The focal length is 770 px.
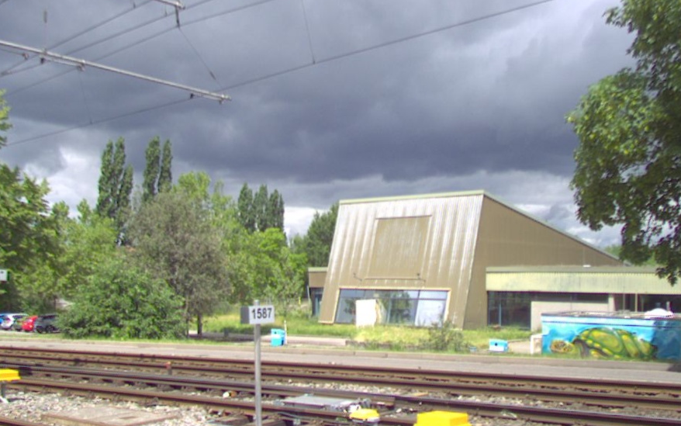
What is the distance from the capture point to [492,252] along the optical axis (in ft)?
193

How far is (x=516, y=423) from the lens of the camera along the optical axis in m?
8.66

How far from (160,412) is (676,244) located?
39.7 feet

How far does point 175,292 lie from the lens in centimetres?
3586

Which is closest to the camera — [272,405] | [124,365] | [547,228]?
[272,405]

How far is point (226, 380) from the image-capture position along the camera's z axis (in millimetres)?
13745

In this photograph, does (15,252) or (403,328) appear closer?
(15,252)

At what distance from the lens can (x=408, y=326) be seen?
56.5 meters

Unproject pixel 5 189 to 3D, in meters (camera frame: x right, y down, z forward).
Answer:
(-19.54, -1.30, 44.33)

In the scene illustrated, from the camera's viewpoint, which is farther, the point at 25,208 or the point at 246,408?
the point at 25,208

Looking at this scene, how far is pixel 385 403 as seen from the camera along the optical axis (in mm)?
9783

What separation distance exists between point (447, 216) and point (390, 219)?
5009 millimetres

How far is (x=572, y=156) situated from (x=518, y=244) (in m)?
46.1

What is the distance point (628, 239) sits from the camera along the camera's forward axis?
17951mm

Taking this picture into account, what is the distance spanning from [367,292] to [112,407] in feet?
170

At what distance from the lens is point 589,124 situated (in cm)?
1573

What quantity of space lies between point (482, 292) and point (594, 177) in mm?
41826

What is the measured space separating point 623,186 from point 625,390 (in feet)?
22.8

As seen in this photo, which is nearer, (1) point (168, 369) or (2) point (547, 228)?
(1) point (168, 369)

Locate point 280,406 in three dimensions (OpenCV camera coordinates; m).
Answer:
(-0.77, 2.40, 9.67)

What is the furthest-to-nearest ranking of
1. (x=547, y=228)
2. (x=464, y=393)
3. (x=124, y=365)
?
(x=547, y=228) → (x=124, y=365) → (x=464, y=393)

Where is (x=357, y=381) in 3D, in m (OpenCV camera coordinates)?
(0.27, 2.64, 12.32)

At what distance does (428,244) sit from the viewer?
58.9 m
